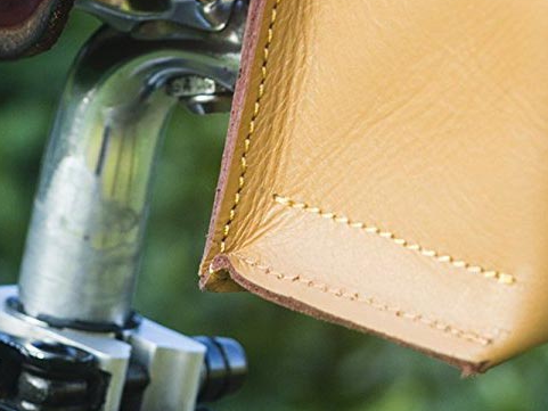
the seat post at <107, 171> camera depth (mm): 578
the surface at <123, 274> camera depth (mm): 583
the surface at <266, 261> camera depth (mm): 496
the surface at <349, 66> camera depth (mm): 486
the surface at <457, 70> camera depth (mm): 471
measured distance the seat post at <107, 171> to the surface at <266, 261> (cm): 9.4
